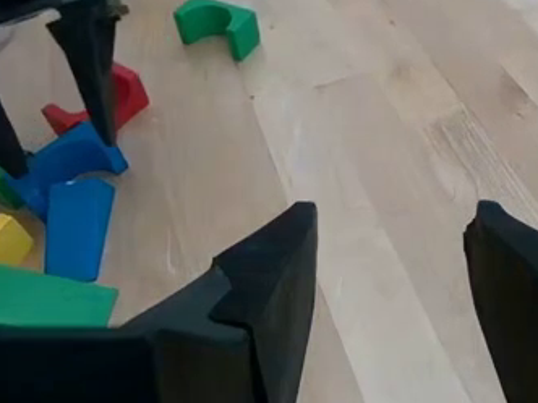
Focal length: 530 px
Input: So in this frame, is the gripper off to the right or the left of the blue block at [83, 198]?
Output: right
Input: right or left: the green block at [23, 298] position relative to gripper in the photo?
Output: left
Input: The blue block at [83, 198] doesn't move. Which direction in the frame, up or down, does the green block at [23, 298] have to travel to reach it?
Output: up
